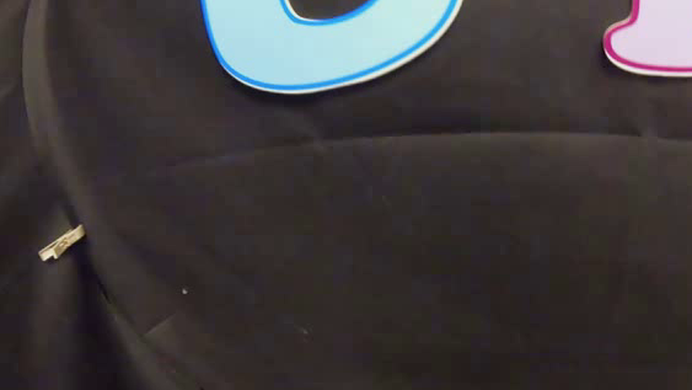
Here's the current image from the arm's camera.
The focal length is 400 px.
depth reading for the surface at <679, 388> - 39 centimetres.
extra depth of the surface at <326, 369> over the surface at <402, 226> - 24 centimetres.
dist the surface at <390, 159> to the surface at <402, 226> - 9 centimetres.
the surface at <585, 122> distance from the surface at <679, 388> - 51 centimetres.
